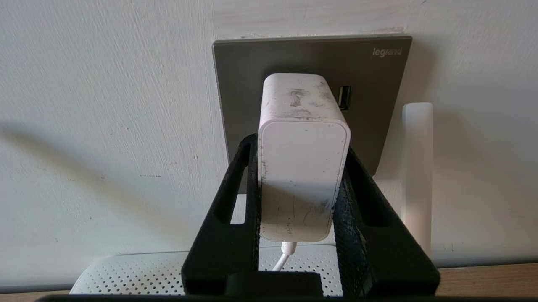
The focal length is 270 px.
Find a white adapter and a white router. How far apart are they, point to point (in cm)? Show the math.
White adapter: at (304, 163), depth ≈ 9.5 cm
White router: at (126, 272), depth ≈ 20.8 cm
Gap in the image plane ≈ 15.0 cm
Depth gap = 20.8 - 9.5 = 11.3 cm
Straight-line distance = √(gap in the image plane² + depth gap²) = √(15.0² + 11.3²) = 18.8 cm
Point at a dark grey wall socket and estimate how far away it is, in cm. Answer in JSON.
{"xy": [252, 75], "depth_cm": 12.8}
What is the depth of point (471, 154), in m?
0.171
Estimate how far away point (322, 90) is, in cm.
10.9
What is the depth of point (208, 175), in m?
0.175
